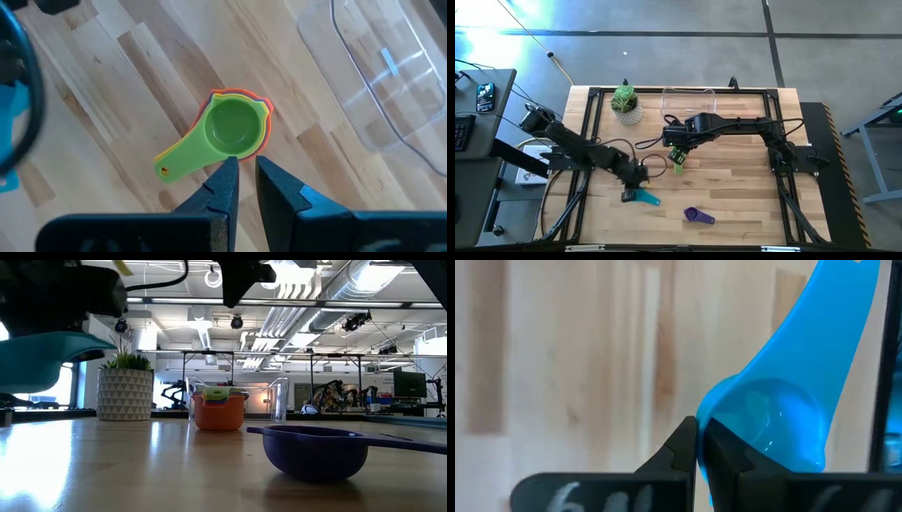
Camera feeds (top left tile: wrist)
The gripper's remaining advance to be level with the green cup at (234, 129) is 0.154 metres.
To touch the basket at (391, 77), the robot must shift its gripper 0.228 metres right, 0.008 metres up and 0.236 metres forward.
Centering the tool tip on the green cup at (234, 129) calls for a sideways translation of 0.003 metres left.
